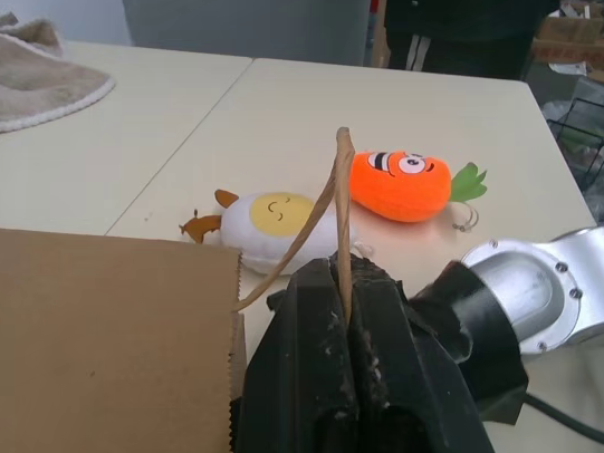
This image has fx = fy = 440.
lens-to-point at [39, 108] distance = 47.6 cm
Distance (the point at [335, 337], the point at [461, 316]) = 14.1 cm
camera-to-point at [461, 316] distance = 18.7 cm
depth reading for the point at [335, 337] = 6.3 cm
